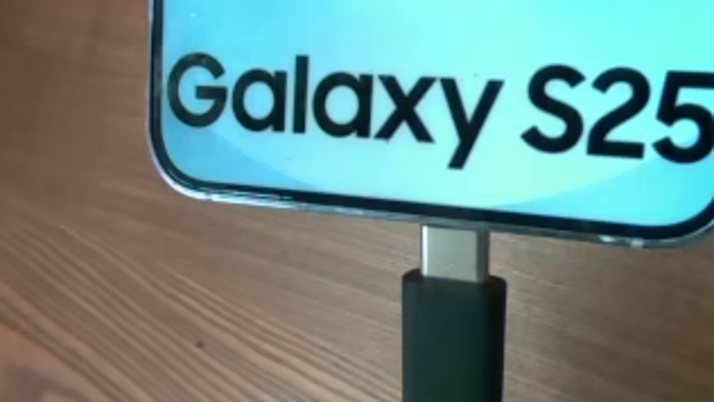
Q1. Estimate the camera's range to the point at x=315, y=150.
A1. 0.086 meters

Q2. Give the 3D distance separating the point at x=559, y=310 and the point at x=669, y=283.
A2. 0.053 meters

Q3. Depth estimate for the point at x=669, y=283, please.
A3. 0.306 meters

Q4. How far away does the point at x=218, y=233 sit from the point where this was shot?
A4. 0.474 meters

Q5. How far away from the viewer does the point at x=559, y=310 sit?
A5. 0.334 meters

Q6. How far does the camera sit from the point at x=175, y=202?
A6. 0.503 meters

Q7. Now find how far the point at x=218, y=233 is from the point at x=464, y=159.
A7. 0.409 meters

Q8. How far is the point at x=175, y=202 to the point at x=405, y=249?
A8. 0.185 meters

